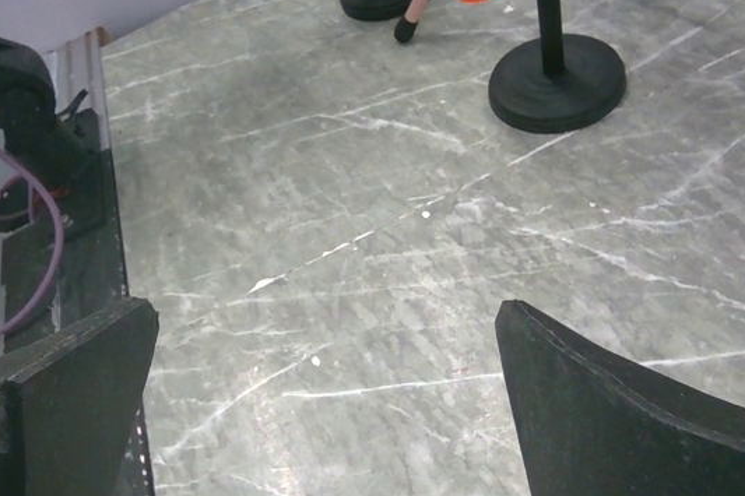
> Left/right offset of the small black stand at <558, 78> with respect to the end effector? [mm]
179 millimetres right
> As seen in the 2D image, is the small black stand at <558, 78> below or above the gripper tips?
above
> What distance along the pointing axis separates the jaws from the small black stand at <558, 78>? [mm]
337 millimetres
